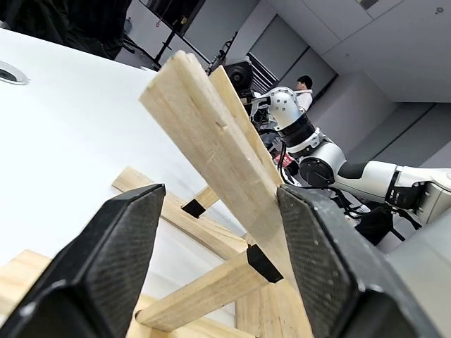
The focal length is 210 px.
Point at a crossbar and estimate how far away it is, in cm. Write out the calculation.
Pixel: (205, 291)
Edges: (199, 278), (215, 310)
Size in pixels = √((215 - 199)² + (310 - 278)²) = 36 px
True size ≈ 2.5 cm
Distance = focal length · true size / size in pixels = 210 · 2.5 / 36 = 14.6 cm
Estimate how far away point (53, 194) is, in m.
0.215
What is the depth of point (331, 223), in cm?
6.1
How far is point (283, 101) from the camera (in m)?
0.354
